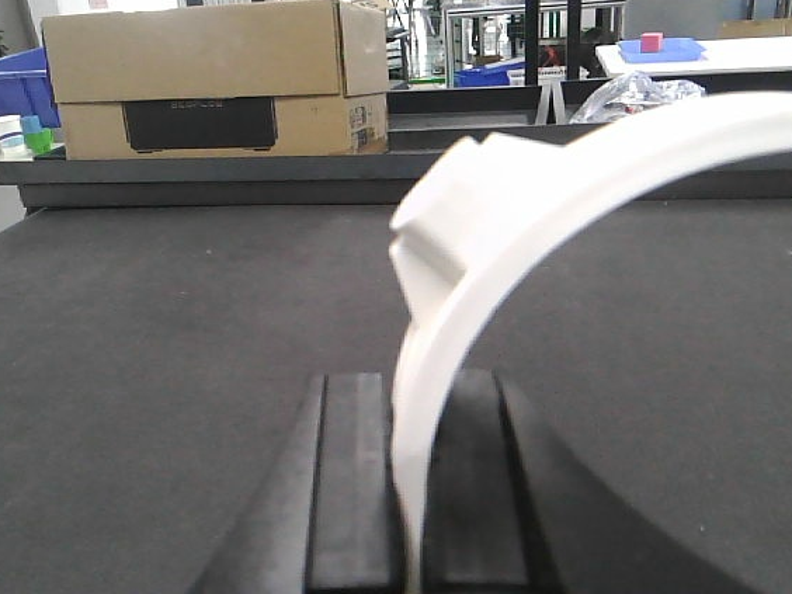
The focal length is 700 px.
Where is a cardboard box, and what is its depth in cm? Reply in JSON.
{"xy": [238, 80], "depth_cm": 102.9}
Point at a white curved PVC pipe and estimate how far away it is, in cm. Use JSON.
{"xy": [500, 201], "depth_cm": 8.5}
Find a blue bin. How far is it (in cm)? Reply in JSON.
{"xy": [10, 84], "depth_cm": 174.5}
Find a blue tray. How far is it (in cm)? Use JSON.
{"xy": [678, 49], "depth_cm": 214.3}
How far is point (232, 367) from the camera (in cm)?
66.2
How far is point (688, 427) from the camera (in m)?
0.53
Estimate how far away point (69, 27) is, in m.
1.05
